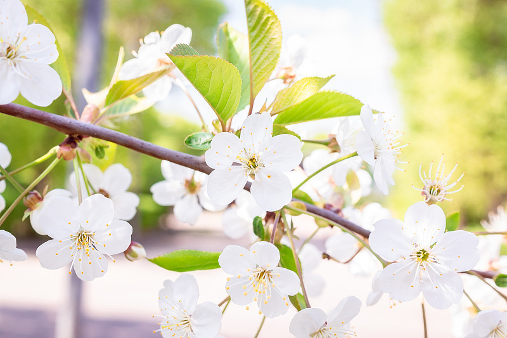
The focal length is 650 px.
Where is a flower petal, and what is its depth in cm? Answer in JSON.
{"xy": [390, 240], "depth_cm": 18.5}
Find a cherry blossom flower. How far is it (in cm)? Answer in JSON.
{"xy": [424, 255], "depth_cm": 19.0}
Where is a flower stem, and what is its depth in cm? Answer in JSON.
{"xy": [340, 227], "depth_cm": 19.1}
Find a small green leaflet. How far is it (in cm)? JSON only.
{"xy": [320, 108], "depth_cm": 19.8}
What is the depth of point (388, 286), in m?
0.185
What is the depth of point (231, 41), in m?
0.219
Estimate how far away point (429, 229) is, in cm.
18.8
